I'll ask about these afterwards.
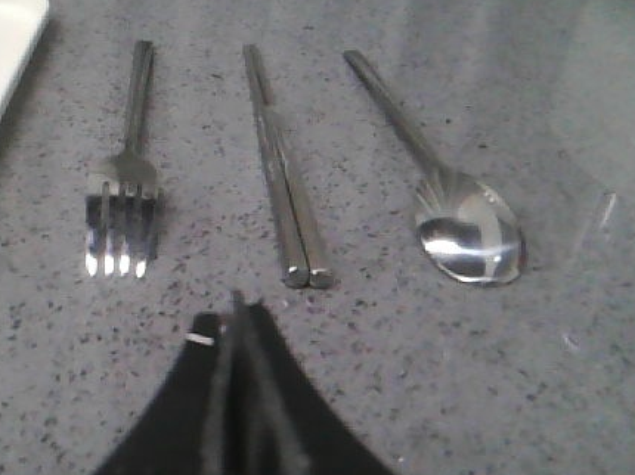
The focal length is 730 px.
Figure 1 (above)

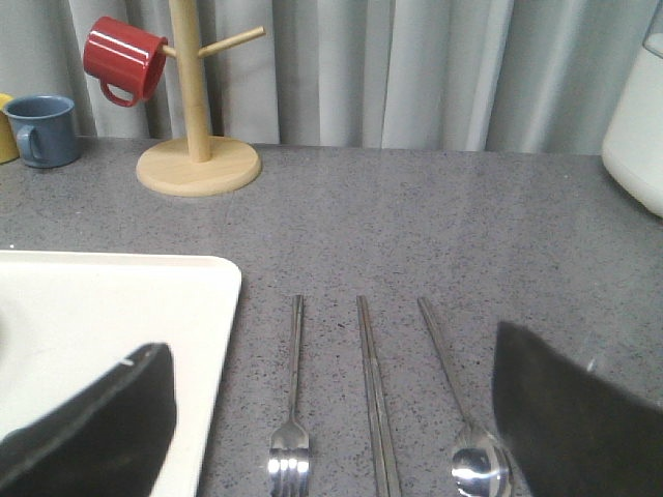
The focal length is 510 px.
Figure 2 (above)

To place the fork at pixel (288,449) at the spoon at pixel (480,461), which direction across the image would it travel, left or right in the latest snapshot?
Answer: Right.
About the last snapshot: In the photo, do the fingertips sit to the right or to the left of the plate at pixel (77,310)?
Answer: Right.
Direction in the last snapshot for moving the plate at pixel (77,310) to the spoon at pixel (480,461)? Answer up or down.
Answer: Down.
